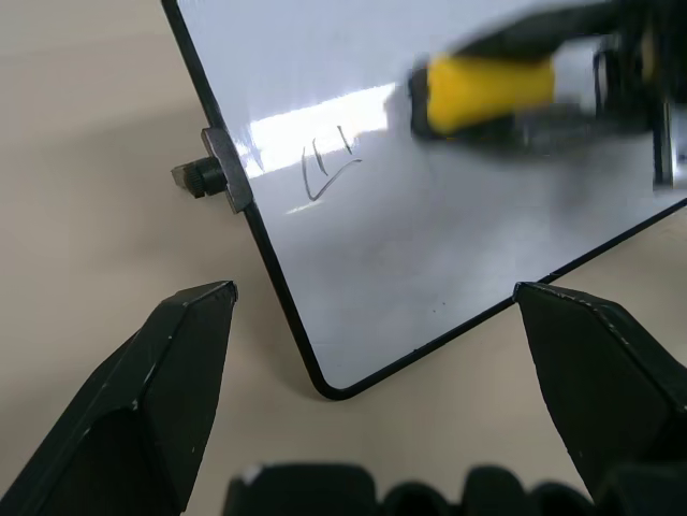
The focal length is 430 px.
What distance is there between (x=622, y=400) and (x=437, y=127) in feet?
0.519

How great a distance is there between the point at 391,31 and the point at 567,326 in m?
0.161

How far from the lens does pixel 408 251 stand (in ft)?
0.649

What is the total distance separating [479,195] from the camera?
0.211 m

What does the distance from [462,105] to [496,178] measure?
0.040m

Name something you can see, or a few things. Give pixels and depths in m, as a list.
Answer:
- whiteboard (429, 278): 0.203 m
- drawings (325, 172): 0.182 m

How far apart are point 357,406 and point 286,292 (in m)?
0.064

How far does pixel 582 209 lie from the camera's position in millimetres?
238

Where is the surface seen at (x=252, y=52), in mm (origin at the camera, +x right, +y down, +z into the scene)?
(-36, -84, 169)

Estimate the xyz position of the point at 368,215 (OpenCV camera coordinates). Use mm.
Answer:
(11, -20, 190)

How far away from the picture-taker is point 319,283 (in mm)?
183

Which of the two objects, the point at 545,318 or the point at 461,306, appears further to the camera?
the point at 461,306

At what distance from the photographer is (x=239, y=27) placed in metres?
0.167

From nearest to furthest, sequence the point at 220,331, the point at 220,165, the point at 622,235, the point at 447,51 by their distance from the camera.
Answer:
the point at 220,331
the point at 220,165
the point at 447,51
the point at 622,235

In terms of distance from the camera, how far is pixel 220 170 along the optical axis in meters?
0.163

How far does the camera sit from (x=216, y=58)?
0.165 meters

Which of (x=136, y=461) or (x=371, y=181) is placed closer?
(x=136, y=461)

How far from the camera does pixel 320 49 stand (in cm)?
18.0
